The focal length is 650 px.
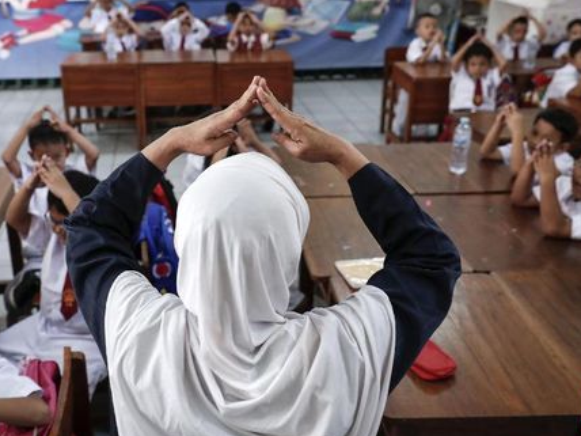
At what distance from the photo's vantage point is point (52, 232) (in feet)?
7.79

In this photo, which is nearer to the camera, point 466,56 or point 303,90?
point 466,56

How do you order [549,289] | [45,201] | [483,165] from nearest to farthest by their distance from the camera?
1. [549,289]
2. [45,201]
3. [483,165]

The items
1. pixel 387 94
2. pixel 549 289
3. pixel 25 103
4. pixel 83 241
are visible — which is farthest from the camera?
pixel 25 103

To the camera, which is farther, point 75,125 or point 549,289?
point 75,125

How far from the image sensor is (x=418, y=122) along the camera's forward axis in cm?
508

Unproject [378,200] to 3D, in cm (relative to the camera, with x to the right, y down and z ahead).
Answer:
(14, -3, 106)

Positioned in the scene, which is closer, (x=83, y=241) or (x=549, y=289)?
(x=83, y=241)

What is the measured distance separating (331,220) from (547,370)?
1040mm

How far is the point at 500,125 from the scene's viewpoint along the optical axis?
3.02m

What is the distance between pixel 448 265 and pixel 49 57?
25.4 ft

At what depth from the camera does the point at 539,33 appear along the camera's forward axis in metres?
6.54

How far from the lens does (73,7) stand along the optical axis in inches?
303

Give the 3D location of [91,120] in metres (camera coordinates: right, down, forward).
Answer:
(-1.67, -0.82, 5.36)

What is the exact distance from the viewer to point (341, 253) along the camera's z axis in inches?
85.8

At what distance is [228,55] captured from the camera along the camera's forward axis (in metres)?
5.74

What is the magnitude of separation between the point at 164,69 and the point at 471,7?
4.77 meters

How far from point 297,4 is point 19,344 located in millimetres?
6888

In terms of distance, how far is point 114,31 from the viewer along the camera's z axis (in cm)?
630

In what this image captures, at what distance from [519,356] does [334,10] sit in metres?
7.22

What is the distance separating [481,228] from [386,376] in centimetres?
160

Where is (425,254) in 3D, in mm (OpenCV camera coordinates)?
(215, 59, 1062)

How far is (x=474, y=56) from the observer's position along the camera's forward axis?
15.7 feet
